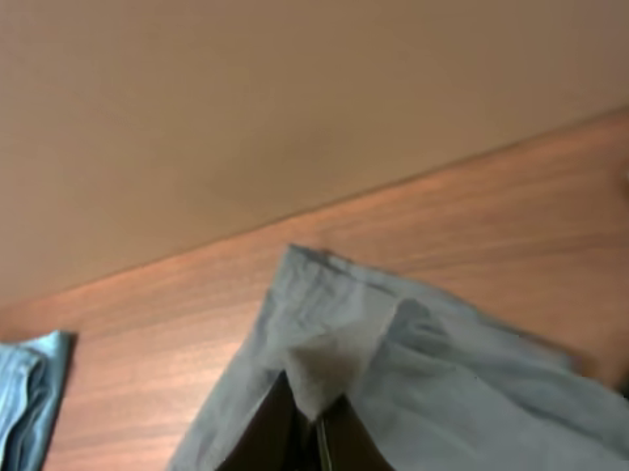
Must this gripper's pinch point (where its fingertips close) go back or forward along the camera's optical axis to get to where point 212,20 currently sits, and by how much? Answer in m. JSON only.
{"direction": "forward", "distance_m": 0.185}

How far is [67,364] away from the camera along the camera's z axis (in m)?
0.606

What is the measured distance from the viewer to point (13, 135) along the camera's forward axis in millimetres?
370

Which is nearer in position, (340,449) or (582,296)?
(340,449)

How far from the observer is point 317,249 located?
1.524ft

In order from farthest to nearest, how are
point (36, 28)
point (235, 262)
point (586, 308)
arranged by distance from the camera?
point (235, 262), point (586, 308), point (36, 28)

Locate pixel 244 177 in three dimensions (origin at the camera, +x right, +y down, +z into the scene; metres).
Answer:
(-0.072, -0.060, 0.434)

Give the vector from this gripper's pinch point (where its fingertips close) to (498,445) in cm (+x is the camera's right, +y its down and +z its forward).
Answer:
(12.9, 11.1, 19.9)

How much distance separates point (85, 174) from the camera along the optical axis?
424 millimetres

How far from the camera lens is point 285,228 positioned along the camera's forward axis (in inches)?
19.80

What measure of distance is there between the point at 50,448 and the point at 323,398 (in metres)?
0.640

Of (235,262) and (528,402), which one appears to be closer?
(528,402)

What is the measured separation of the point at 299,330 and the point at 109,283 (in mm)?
364

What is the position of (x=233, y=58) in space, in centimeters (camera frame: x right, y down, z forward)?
(-5.9, -12.9, 30.7)

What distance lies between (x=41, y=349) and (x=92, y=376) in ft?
0.353

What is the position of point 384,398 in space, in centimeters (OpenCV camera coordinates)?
(5.4, 12.7, 33.1)

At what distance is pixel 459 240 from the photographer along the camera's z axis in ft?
1.273

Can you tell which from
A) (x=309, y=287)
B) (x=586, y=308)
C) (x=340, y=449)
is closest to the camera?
(x=340, y=449)

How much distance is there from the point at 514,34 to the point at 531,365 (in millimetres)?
234

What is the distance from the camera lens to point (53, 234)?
53.3cm

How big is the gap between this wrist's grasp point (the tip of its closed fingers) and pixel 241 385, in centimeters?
37.2

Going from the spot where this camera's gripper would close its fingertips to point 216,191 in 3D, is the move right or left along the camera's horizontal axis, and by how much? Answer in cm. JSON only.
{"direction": "left", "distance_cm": 10.2}

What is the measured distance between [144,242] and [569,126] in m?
0.494

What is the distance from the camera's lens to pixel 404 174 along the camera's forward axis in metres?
0.435

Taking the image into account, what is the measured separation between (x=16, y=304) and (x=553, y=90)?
87.8 centimetres

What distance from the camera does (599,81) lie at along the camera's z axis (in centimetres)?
33.4

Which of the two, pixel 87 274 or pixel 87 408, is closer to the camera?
pixel 87 408
